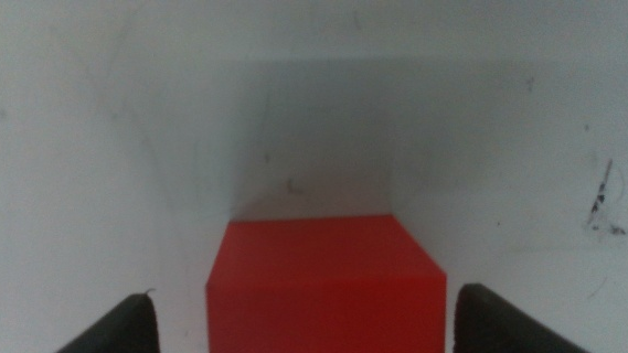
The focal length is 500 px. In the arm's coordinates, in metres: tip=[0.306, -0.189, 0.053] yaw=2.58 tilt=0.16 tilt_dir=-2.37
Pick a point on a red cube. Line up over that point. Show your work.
Red cube: pixel (326, 303)
Where the gripper would land: (311, 321)
Offset right in the image: about 0.003 m
Offset up in the image: about 0.010 m
Image right, in the arm's axes = (cos(yaw), sin(yaw)) = (cos(2.58), sin(2.58)) = (-0.846, 0.533)
Image up, in the arm's axes = (-sin(yaw), cos(yaw)) = (-0.533, -0.846)
Move = offset right * image right + offset up * image up = 0.003 * (-0.846, 0.533) + 0.010 * (-0.533, -0.846) = (-0.008, -0.007) m
Goal = tip + move = (0.306, -0.189) + (-0.008, -0.007) = (0.298, -0.196) m
Distance to move = sqrt((-0.008)^2 + (-0.007)^2) = 0.011 m
Lined up before moving (within 0.02 m)? 0.011 < 0.02, so yes
